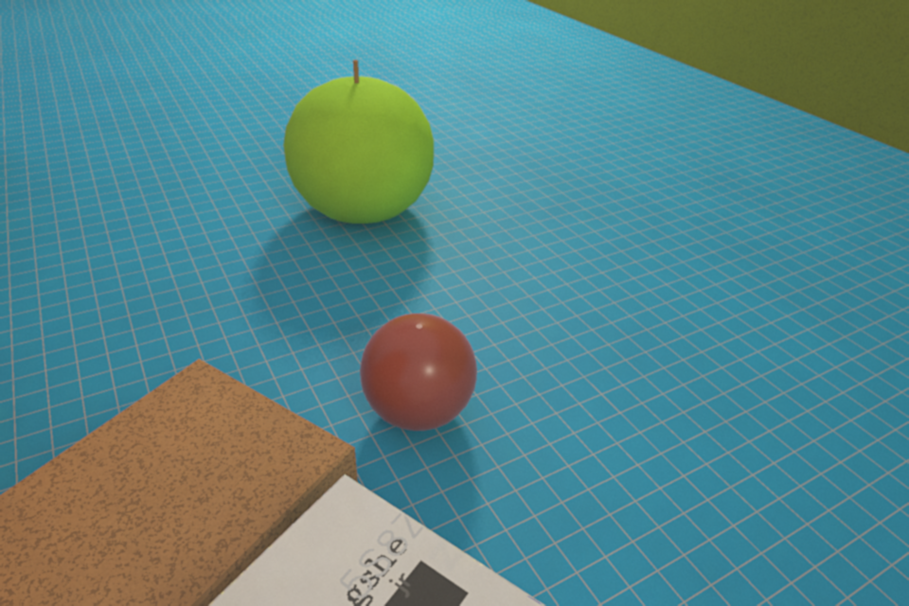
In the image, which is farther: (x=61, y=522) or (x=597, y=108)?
(x=597, y=108)

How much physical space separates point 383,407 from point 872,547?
0.510ft

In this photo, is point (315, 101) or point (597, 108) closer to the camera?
point (315, 101)

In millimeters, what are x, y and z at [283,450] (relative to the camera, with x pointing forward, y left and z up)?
(174, 46, -40)

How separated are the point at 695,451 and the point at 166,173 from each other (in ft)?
1.04

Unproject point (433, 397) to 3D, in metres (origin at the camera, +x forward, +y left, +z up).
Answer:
(0.202, 0.007, -0.030)

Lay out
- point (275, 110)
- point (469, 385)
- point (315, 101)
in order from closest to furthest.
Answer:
point (469, 385)
point (315, 101)
point (275, 110)

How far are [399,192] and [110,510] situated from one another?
190 mm

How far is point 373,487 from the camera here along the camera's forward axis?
206 mm

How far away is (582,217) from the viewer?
35.0cm

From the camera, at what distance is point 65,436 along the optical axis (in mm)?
217

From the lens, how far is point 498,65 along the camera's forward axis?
55.3 cm

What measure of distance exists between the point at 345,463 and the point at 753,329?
0.19 metres

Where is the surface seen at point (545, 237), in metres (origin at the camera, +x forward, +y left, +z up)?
(0.332, -0.047, 0.034)

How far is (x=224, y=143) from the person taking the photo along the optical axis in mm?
407

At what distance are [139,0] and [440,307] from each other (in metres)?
0.61

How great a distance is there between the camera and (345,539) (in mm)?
124

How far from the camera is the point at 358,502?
0.13m

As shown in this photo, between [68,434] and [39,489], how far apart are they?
6.3cm

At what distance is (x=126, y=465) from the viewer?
168mm

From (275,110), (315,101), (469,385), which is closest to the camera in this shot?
(469,385)

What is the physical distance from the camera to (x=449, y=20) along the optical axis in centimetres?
66.5
